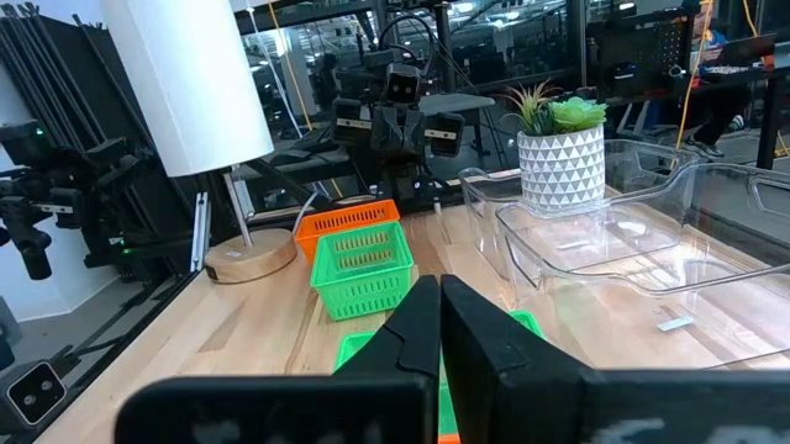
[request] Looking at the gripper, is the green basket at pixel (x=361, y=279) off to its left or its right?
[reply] left
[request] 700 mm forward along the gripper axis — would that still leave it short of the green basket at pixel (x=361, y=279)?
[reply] no
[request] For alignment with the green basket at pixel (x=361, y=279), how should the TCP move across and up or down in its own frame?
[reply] 57 mm left; 162 mm down
